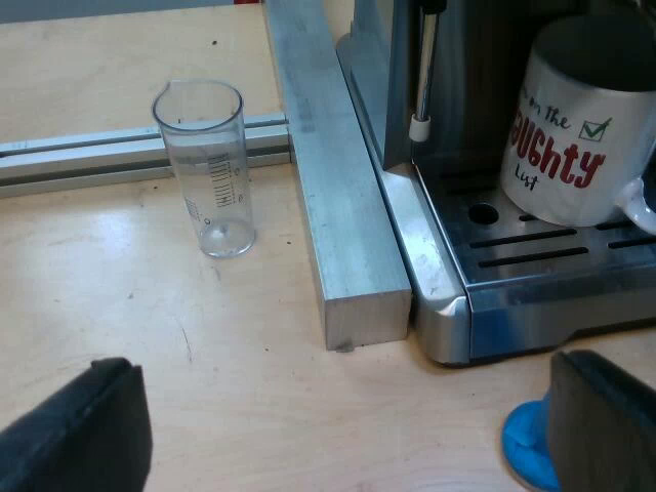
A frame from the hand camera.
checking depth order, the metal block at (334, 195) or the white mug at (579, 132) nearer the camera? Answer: the white mug
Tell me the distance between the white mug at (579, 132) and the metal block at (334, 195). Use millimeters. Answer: 153 millimeters
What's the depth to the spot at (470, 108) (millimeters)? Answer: 393 millimeters
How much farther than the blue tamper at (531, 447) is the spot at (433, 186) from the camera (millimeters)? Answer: 77 millimeters
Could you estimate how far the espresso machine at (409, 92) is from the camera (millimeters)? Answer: 380 millimeters
